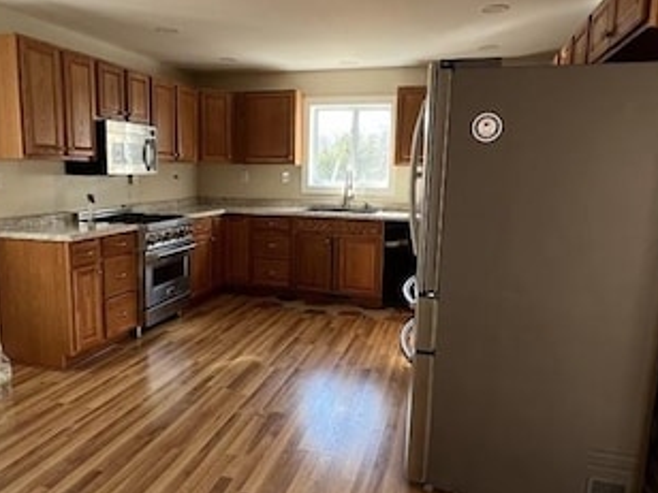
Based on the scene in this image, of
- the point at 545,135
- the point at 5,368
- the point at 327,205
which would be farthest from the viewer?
the point at 327,205

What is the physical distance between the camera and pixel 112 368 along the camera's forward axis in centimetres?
361

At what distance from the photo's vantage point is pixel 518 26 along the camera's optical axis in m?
4.20

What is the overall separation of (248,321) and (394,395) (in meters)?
1.89

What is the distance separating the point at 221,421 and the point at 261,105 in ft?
12.7

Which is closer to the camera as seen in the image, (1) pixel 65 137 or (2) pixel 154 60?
(1) pixel 65 137

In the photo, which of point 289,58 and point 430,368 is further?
point 289,58

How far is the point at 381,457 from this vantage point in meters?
2.66

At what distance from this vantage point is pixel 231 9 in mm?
3625

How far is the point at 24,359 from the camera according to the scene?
3.60 m

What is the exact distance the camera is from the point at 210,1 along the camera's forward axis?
3.42 m

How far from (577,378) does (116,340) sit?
321 centimetres

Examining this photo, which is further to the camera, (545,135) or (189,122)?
(189,122)

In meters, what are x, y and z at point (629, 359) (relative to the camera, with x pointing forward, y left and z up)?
(2.15, -1.09, -0.42)

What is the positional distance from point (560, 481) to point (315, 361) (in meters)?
1.98

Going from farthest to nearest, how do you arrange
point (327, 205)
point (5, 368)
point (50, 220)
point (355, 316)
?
1. point (327, 205)
2. point (355, 316)
3. point (50, 220)
4. point (5, 368)

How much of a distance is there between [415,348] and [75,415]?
1.91 metres

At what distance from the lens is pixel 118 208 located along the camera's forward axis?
16.0 ft

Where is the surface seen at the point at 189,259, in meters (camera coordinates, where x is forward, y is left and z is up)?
(4.89, 1.29, -0.12)

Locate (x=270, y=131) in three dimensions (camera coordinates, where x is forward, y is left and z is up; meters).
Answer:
(5.91, 0.67, 1.23)

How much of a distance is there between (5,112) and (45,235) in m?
0.83

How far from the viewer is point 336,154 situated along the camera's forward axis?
618cm

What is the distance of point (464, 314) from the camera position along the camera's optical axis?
2.25m
